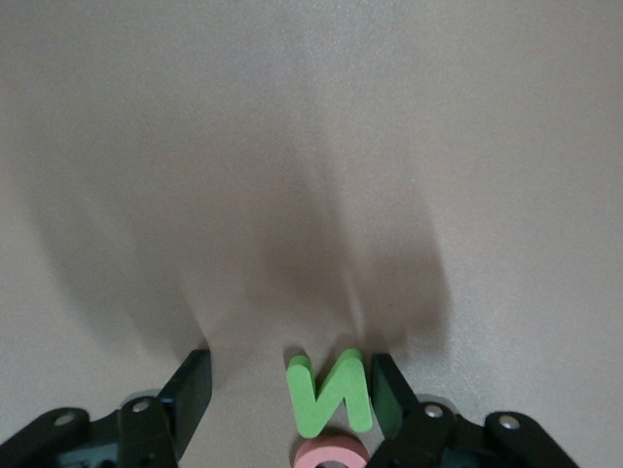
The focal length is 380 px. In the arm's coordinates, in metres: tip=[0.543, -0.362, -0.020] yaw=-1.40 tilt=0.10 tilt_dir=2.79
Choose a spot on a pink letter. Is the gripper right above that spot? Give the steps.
Pink letter: pixel (331, 453)
Spot straight below the gripper: (290, 381)
Offset right in the picture ~ 0.018 m
Offset up in the picture ~ -0.020 m
Picture right, in the arm's axes = (cos(yaw), sin(yaw)) = (cos(-1.40), sin(-1.40)) = (0.170, -0.985)
Picture up, in the arm's axes = (-sin(yaw), cos(yaw)) = (0.985, 0.170)
Move = offset right * picture right + offset up * picture up = 0.018 * (0.170, -0.985) + (-0.020) * (0.985, 0.170) = (-0.017, -0.021) m
Target = tip + move = (0.543, -0.362) + (-0.017, -0.021) = (0.526, -0.383) m
Length of the move = sqrt((-0.017)**2 + (-0.021)**2) = 0.027 m
Lined up (within 0.02 m)? 0.027 >= 0.02, so no
